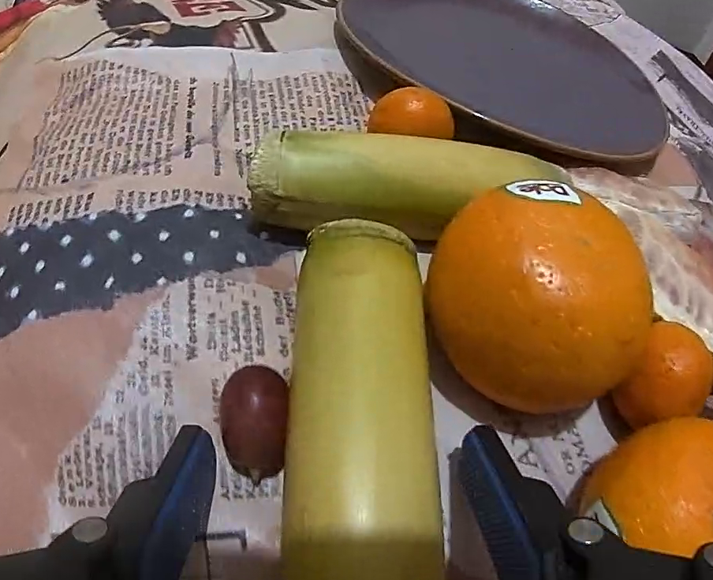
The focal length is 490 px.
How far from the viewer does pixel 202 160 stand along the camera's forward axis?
0.17 metres

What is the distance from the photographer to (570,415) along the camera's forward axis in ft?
0.46

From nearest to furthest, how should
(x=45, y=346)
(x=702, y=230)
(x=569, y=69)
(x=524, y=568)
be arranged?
(x=524, y=568) < (x=45, y=346) < (x=702, y=230) < (x=569, y=69)

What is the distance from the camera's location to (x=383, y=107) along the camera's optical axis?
6.83 inches

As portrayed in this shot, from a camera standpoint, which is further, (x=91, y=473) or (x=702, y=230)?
(x=702, y=230)

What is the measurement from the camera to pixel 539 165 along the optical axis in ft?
0.54

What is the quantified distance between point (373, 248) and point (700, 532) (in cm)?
11.1

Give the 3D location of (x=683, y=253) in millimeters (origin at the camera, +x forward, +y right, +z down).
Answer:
(159, 128, -16)

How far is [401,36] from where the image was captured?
23.1cm

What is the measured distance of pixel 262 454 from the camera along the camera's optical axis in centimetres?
11.1

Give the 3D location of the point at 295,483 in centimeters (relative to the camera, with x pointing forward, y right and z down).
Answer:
(9.8, -1.3, 4.2)

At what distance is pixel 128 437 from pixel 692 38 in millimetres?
2597

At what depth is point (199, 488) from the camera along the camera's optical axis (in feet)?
0.32

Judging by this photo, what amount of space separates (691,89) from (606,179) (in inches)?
10.37

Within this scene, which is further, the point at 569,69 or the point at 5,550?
the point at 569,69

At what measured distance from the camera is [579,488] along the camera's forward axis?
0.409 ft

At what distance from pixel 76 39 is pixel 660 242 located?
11.28 inches
